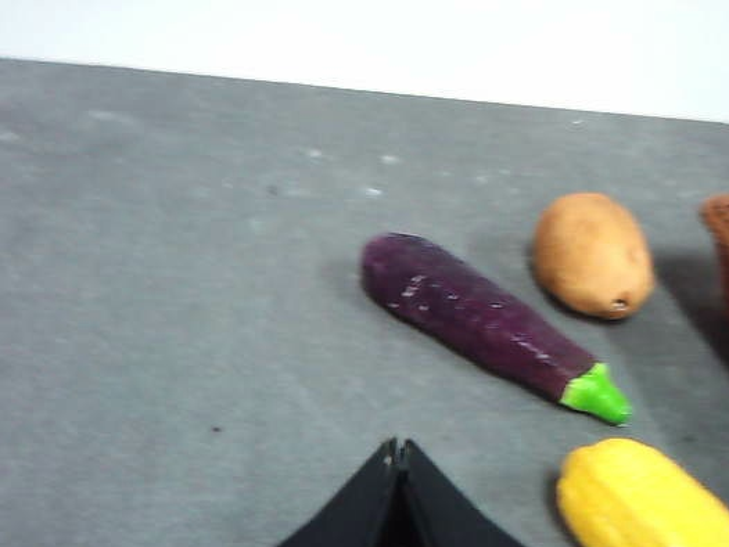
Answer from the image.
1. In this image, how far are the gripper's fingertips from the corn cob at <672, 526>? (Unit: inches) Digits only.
5.0
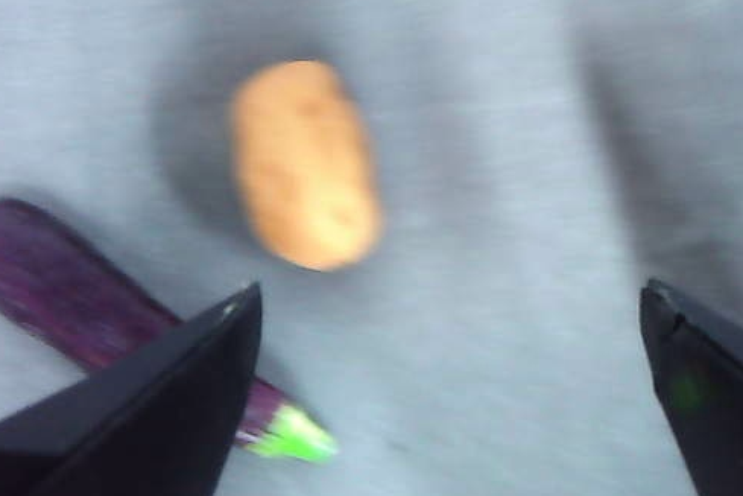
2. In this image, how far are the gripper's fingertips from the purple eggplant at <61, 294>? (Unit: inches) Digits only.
8.2
